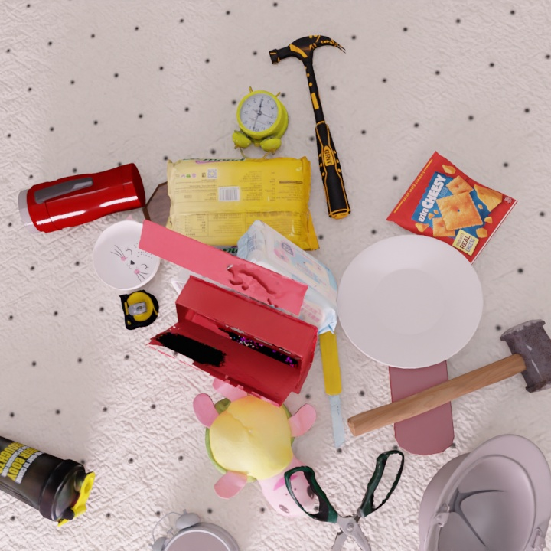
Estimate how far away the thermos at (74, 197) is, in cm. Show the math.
Edges: (20, 214), (142, 183)
Real size parallel to the image plane: about 20.9 cm
Apparent size = sqrt((142 - 20)^2 + (214 - 183)^2) = 126 px
Focal length: about 700 px
Depth = focal length * real size / apparent size = 700 * 20.9 / 126 = 116.1 cm
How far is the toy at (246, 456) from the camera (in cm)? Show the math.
Edges: (221, 381), (221, 498)
Real size parallel to the image plane: about 17.6 cm
Apparent size = 498 - 381 = 117 px
Depth = focal length * real size / apparent size = 700 * 17.6 / 117 = 105.3 cm
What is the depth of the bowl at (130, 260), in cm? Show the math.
Edges: (126, 219), (126, 291)
Real size parallel to the image plane: about 11.9 cm
Apparent size = 291 - 219 = 72 px
Depth = focal length * real size / apparent size = 700 * 11.9 / 72 = 115.7 cm
